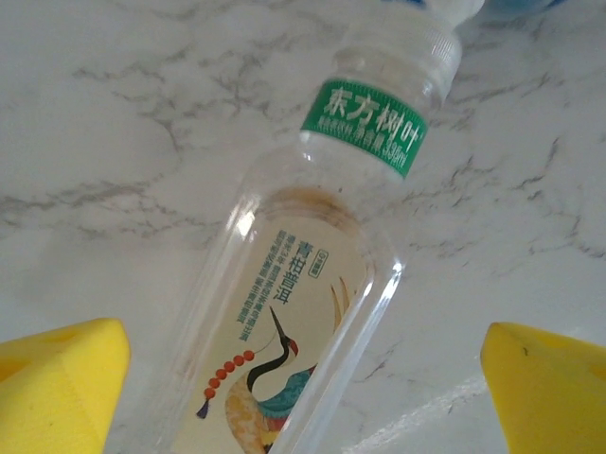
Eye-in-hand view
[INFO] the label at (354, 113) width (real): 2 centimetres
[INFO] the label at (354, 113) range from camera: 11 centimetres
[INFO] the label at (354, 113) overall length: 4 centimetres
